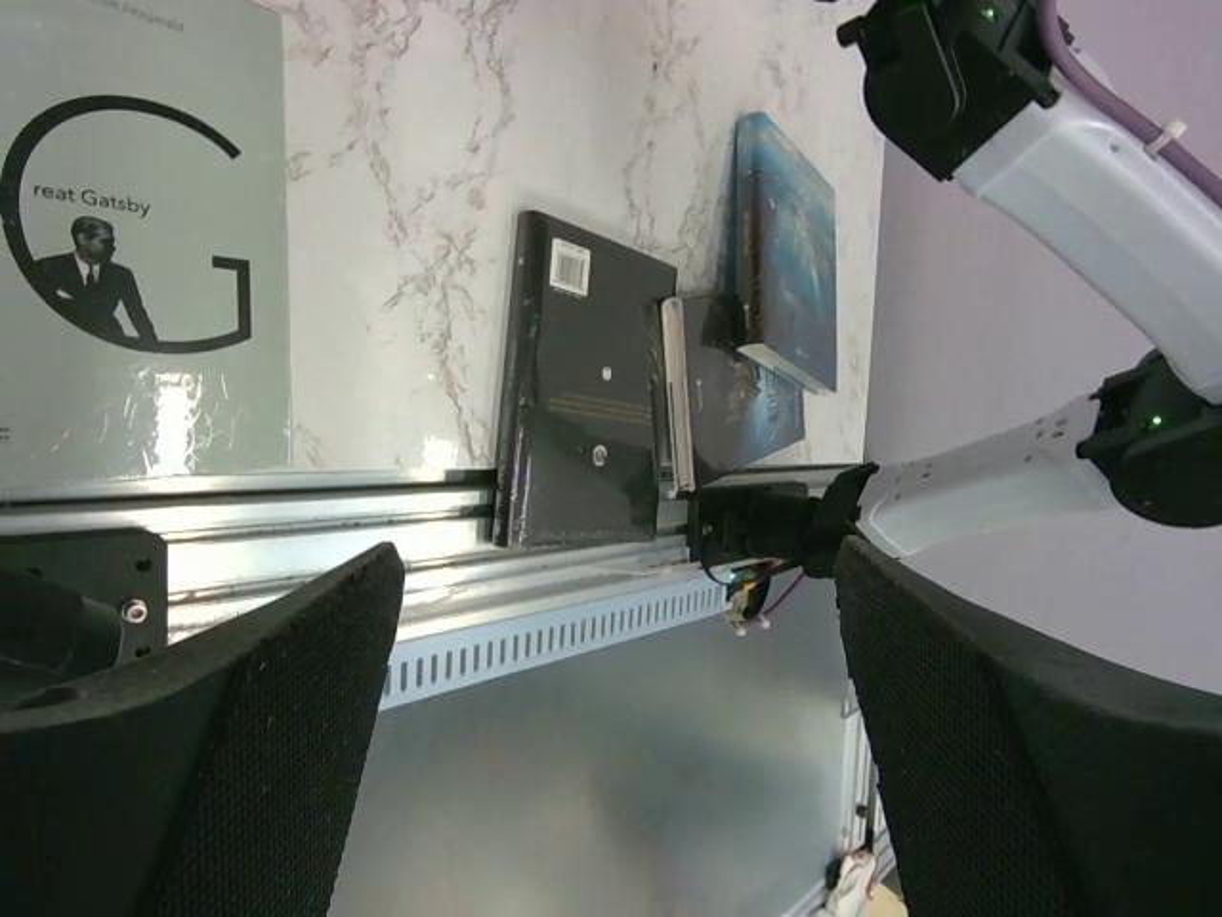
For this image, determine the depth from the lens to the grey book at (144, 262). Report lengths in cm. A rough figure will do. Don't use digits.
thirty-one centimetres
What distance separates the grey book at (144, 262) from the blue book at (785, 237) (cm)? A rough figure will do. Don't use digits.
fifty centimetres
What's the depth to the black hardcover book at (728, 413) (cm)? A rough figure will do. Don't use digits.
sixty-three centimetres
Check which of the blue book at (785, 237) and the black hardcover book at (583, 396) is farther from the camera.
the blue book
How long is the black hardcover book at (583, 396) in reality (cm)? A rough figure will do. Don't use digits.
twenty-one centimetres
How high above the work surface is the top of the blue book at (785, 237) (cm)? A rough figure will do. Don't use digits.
six centimetres
